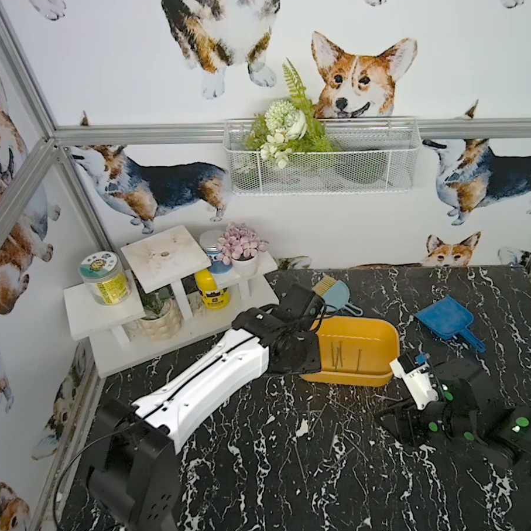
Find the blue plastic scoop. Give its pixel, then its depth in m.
(448, 318), 1.135 m
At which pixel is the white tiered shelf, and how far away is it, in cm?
(170, 301), 105.1 cm
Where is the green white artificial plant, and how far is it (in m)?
(285, 128), 0.804 m
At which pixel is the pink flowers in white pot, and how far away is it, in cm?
(239, 246), 92.9 cm
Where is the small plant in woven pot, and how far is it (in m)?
(161, 321), 1.024 m
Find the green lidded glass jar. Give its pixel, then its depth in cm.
(103, 271), 90.2 cm
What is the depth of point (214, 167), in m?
1.030
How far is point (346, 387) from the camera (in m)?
1.000
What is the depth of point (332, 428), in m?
0.939
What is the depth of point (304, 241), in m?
1.226
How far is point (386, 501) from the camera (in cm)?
84.4
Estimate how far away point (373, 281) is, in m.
1.225
